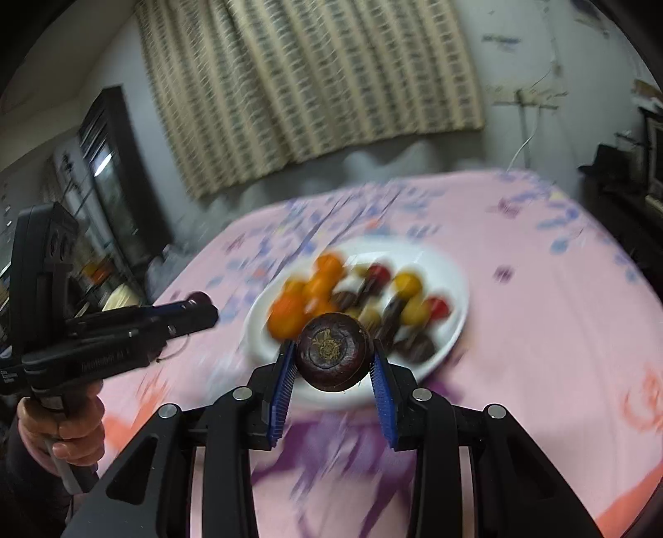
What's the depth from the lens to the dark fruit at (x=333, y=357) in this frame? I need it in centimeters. 10.9 cm
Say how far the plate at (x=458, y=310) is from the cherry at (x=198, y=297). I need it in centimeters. 22.4 cm
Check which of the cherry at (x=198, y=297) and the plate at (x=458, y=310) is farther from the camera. the plate
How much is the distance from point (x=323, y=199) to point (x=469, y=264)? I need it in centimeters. 44.5 cm
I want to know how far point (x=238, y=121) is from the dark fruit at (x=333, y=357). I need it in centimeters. 108.2 cm
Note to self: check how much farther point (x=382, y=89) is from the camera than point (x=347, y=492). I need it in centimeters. 58.0 cm
